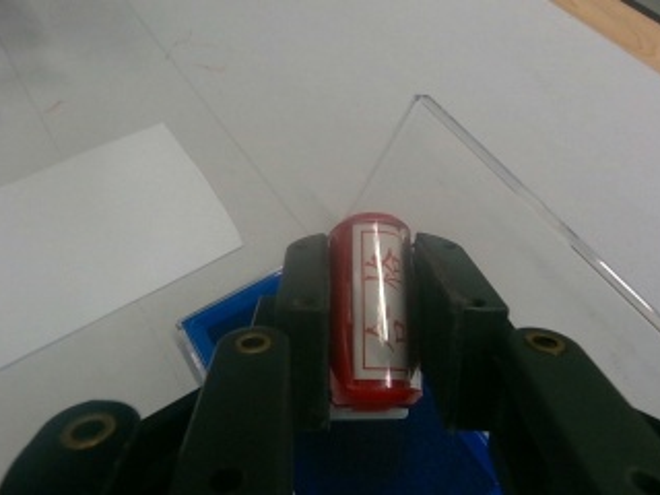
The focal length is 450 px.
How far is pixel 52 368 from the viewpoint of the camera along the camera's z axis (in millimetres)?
199

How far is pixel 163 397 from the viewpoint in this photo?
0.20 m

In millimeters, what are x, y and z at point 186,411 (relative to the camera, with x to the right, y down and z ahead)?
(-22, 25, 69)

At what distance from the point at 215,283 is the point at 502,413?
17.5 cm

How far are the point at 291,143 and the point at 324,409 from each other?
0.722ft

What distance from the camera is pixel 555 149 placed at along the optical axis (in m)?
0.29

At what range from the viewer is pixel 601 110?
31.0 cm

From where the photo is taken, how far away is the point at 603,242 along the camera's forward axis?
9.93 inches

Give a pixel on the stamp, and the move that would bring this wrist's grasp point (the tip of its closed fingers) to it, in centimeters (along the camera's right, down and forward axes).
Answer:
(372, 310), offset (-0.1, 0.6, -2.1)

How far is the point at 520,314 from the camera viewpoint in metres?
0.23

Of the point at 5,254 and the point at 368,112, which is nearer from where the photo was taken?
the point at 5,254

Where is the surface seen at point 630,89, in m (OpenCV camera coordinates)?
(0.219, -0.115, 0.324)

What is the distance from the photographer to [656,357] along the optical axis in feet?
0.72

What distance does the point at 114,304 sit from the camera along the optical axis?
0.22 m

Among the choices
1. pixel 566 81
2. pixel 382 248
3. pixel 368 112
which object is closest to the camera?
pixel 382 248

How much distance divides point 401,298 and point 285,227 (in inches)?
6.21

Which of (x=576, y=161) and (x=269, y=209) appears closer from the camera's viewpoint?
(x=269, y=209)

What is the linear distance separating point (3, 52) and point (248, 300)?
0.26 m
